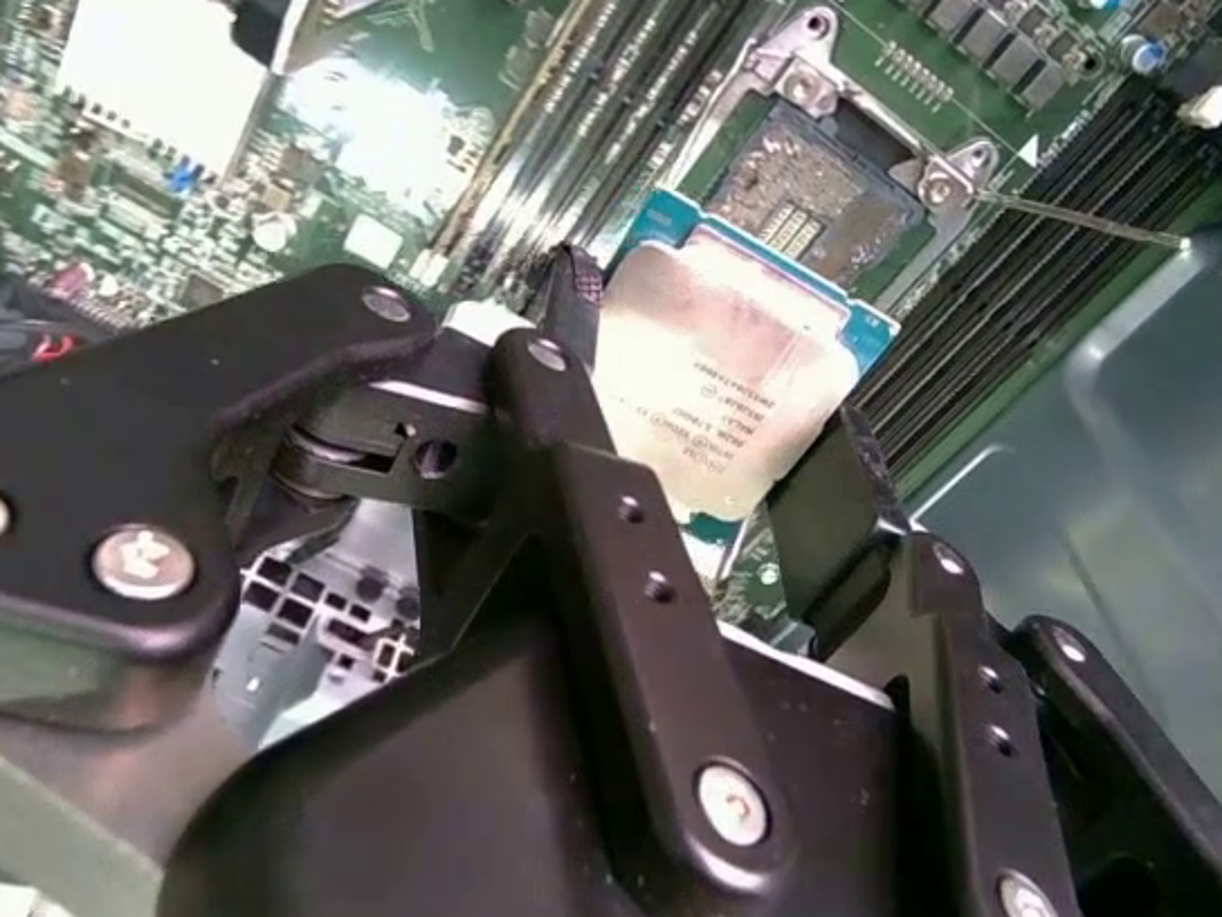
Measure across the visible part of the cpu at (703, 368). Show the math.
Physical size ≈ 4.3 cm
Opposite edges: (602, 303), (814, 439)
Size in the image = √((814 − 602)² + (439 − 303)²) = 252 px
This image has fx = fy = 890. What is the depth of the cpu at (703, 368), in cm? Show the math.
Distance = focal length × physical size ÷ size in the image = 890 × 4.3 ÷ 252 = 15.2 cm
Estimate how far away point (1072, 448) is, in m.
0.247
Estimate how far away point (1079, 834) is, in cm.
10.1
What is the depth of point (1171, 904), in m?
0.088
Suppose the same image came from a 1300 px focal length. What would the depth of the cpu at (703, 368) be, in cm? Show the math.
Distance = focal length × physical size ÷ size in the image = 1300 × 4.3 ÷ 252 = 22.2 cm
